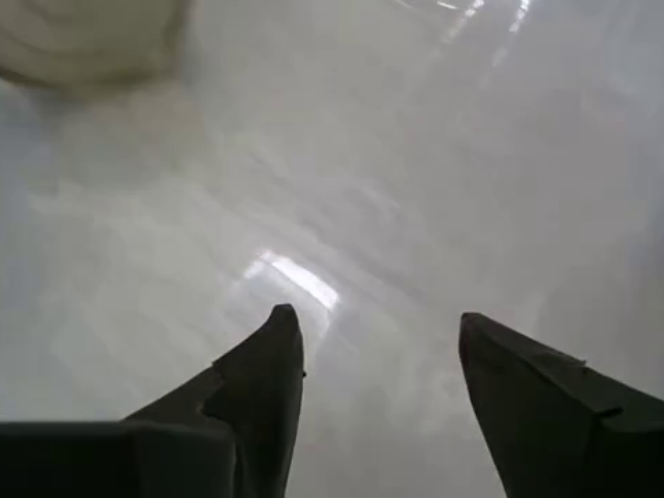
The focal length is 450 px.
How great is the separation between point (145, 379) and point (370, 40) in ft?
0.624

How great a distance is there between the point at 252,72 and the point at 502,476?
0.638ft

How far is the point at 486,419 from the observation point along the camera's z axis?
3.55 inches

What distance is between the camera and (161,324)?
0.163 m

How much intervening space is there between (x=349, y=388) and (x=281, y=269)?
0.052m

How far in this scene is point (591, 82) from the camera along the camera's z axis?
0.777 feet

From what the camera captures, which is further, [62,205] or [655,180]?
[655,180]

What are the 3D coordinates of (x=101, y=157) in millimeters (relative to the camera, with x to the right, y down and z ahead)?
(-96, -38, 187)

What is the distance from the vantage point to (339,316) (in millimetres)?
172

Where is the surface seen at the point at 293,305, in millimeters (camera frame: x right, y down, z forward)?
(-14, 22, 171)

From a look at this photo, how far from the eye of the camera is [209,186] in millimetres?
187

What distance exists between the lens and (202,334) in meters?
0.164

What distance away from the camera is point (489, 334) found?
0.089 m

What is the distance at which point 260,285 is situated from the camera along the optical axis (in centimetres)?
17.3

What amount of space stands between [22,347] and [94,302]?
2.7cm

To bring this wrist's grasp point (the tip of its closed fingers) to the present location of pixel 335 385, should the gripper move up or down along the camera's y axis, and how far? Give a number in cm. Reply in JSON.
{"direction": "down", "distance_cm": 3.1}

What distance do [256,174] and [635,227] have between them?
6.93 inches

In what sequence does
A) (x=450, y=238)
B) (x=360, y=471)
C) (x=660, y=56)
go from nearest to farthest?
(x=360, y=471) → (x=450, y=238) → (x=660, y=56)

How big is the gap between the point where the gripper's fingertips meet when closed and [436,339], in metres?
0.071

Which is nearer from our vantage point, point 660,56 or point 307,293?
point 307,293

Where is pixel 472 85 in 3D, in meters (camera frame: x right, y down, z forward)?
(0.072, -0.084, 0.225)

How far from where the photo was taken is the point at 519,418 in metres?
0.077

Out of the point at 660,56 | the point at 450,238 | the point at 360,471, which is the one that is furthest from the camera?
the point at 660,56

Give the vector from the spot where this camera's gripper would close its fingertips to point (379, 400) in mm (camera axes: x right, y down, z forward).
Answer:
(4, 36, 52)

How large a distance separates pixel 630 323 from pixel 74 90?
0.261 metres

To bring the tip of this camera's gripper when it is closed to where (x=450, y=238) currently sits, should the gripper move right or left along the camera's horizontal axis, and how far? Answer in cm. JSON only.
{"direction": "right", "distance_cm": 3.7}
